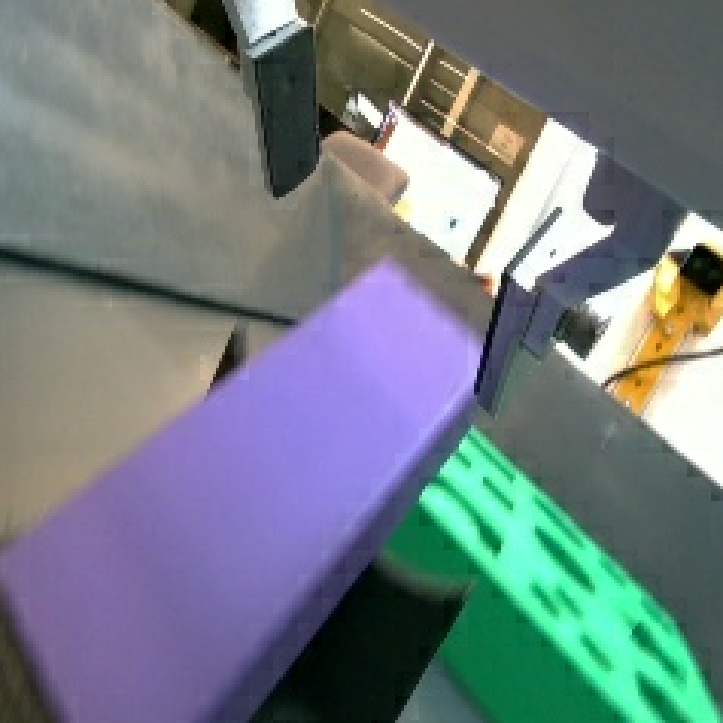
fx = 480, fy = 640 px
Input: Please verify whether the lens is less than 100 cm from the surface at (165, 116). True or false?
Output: True
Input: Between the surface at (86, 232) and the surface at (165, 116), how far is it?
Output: 127 mm
